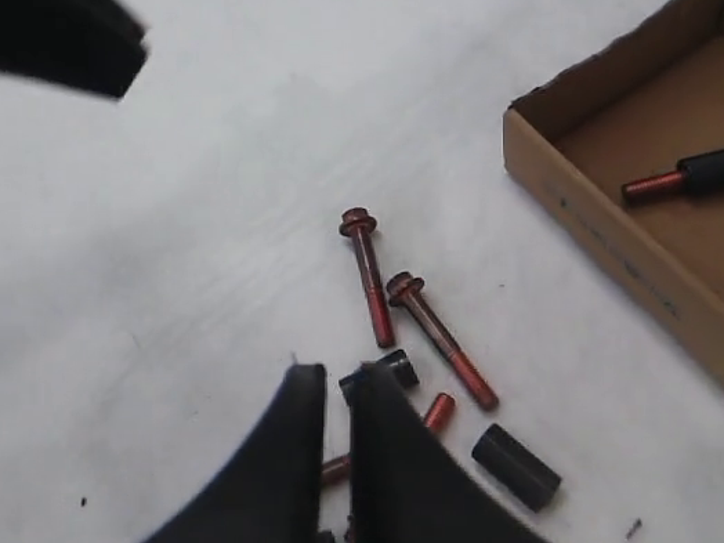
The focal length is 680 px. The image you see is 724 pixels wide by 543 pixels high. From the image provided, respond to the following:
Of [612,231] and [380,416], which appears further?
[612,231]

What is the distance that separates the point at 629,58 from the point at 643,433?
0.180 metres

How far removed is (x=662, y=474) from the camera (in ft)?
0.927

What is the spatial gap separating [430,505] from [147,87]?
1.329 feet

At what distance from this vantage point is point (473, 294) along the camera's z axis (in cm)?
32.8

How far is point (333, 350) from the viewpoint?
0.329 meters

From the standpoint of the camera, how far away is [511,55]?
1.265ft

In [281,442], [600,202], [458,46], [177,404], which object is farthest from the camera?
[458,46]

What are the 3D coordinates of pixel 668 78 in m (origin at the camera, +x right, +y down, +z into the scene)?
(0.162, -0.103, 0.359)

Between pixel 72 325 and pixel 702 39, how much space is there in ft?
1.227

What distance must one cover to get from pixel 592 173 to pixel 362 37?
0.167 m

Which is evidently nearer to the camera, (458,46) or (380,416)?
(380,416)

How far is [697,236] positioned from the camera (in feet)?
1.042

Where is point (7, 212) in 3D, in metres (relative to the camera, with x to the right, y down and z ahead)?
(-0.216, -0.036, 0.406)

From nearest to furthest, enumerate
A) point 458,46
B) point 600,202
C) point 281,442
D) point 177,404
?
point 281,442 → point 600,202 → point 177,404 → point 458,46

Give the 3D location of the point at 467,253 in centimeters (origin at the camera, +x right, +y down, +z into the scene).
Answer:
(5.3, -0.9, 33.8)

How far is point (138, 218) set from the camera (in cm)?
38.5

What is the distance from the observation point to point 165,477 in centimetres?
31.8

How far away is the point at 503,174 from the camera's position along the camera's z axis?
0.353 meters

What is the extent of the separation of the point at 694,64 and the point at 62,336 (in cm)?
36.7

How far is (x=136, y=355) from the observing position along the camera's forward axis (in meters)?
0.348

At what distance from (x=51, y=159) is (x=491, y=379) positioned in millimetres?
300

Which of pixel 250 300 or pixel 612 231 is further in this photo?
pixel 250 300
